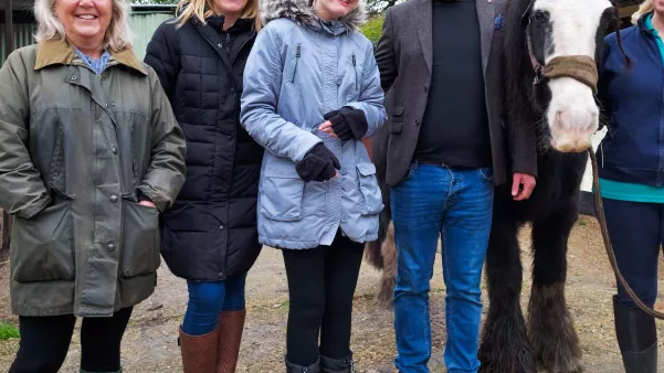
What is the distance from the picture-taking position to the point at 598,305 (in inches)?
163

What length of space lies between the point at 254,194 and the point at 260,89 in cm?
43

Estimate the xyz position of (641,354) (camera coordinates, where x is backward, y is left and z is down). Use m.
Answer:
(-2.34, -1.20, 0.65)

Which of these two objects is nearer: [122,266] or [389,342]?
[122,266]

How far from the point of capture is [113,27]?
205cm

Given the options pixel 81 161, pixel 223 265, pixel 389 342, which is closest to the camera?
pixel 81 161

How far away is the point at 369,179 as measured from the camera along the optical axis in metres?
2.26

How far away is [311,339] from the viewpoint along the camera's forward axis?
2.25 m

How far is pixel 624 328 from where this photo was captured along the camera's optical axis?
7.71 ft

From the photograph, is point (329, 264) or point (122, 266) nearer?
point (122, 266)

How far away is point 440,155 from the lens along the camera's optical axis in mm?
2406

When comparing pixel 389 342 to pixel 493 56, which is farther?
pixel 389 342

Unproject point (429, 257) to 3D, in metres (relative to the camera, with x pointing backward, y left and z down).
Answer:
(-2.51, -0.40, 0.29)

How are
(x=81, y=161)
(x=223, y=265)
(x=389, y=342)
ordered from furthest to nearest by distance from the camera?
(x=389, y=342) > (x=223, y=265) > (x=81, y=161)

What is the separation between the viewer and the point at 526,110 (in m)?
2.36

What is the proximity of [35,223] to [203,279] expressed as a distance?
0.63m

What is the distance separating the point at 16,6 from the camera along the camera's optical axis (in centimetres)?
1029

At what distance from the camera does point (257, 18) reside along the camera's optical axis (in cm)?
239

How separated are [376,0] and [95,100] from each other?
17.2 meters

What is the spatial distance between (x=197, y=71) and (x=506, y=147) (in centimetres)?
126

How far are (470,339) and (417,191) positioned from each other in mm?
671

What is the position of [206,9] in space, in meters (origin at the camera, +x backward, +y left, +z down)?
(-2.37, 0.49, -0.69)

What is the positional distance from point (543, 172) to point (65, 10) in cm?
195
